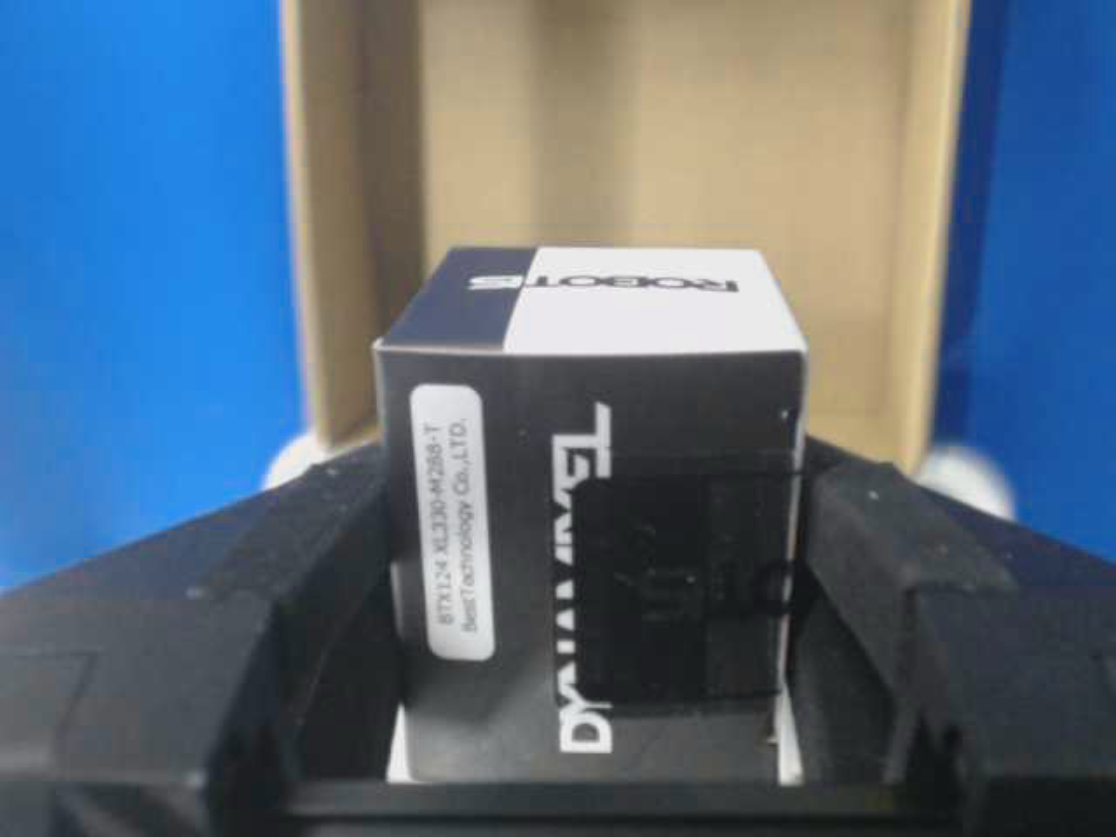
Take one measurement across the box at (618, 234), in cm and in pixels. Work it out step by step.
Actual span ≈ 22.2 cm
Opposite edges: (293, 234), (945, 234)
Span in the image = 945 − 293 = 652 px
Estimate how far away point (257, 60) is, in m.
0.449
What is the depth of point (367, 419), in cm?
46.1
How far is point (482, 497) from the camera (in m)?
0.125
